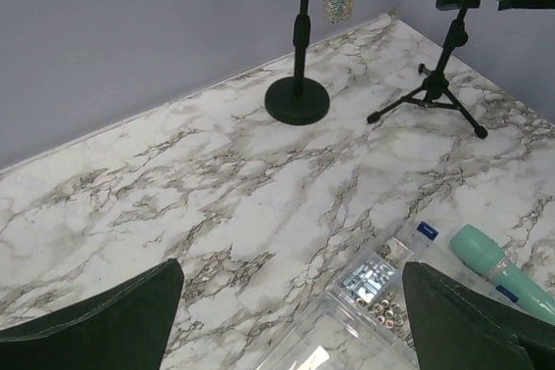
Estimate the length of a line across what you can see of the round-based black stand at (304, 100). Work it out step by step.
Actual size: about 10.6 cm
Edges: (265, 100), (329, 100)
Size in pixels = 329 - 265 = 64 px
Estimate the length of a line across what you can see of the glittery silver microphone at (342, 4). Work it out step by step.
Actual size: about 3.7 cm
Edges: (324, 4), (352, 4)
Size in pixels = 352 - 324 = 28 px
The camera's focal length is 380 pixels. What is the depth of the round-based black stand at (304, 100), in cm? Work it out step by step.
Distance from the camera = focal length * actual size / size in pixels = 380 * 10.6 / 64 = 62.9 cm
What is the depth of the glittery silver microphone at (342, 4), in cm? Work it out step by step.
Distance from the camera = focal length * actual size / size in pixels = 380 * 3.7 / 28 = 50.2 cm
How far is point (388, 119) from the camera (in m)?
0.65
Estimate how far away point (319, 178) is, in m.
0.57
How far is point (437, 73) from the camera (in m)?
0.60
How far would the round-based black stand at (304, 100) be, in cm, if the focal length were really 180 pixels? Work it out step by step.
Distance from the camera = focal length * actual size / size in pixels = 180 * 10.6 / 64 = 29.8 cm
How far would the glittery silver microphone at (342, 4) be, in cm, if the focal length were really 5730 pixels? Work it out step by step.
Distance from the camera = focal length * actual size / size in pixels = 5730 * 3.7 / 28 = 757.2 cm
